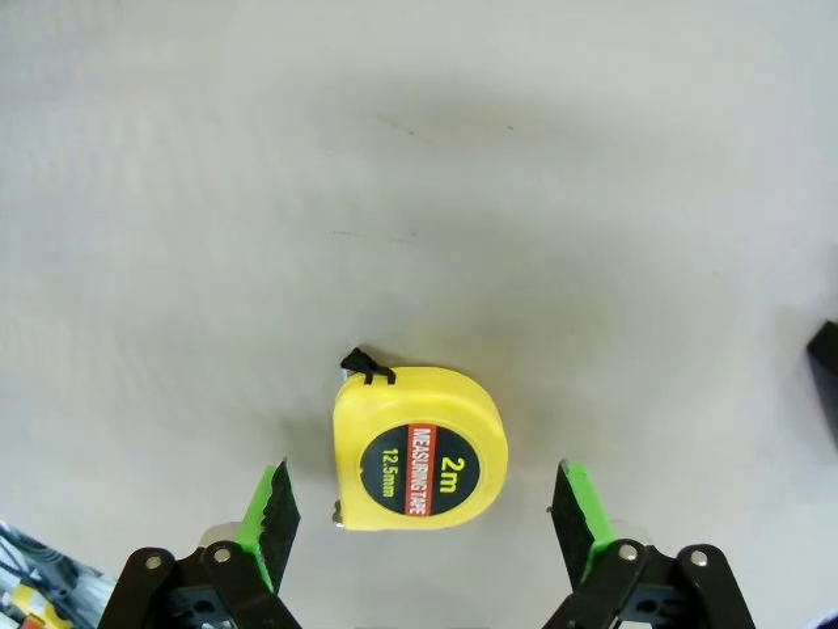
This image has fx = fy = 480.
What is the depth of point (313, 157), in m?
0.137
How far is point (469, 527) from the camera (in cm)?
18.7
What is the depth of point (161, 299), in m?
0.156
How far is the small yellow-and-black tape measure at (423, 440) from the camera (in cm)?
15.2
